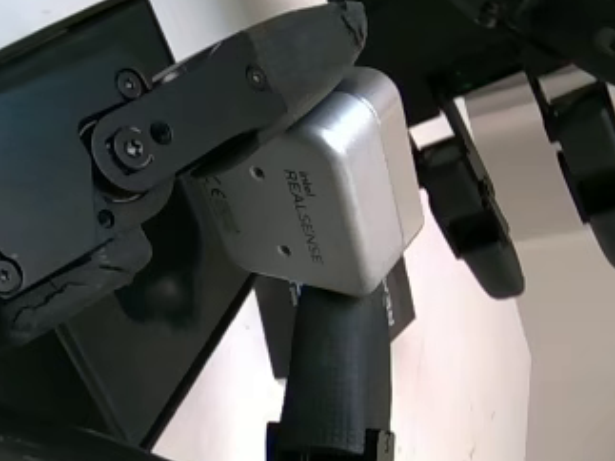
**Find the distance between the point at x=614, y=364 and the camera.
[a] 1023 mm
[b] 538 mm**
a

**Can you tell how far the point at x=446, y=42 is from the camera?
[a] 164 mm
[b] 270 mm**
b

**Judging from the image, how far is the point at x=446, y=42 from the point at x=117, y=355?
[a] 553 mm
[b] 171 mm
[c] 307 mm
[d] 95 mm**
b

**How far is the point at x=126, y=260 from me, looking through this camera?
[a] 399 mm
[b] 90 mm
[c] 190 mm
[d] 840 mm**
b

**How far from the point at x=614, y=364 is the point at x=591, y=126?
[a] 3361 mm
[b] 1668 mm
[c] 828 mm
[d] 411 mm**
c

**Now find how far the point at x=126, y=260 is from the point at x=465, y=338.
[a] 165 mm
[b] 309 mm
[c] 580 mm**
c

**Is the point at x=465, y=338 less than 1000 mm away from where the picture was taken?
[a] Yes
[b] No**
a

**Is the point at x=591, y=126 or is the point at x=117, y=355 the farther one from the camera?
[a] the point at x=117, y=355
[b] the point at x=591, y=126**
b

